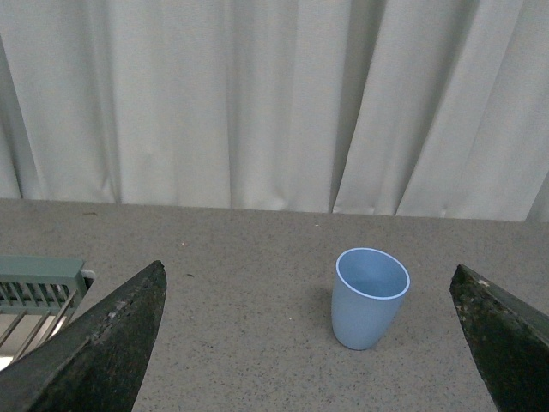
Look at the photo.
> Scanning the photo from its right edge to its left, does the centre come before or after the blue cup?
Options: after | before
after
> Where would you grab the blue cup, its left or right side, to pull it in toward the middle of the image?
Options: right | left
left
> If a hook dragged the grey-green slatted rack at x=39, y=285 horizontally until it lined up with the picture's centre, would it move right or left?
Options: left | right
right
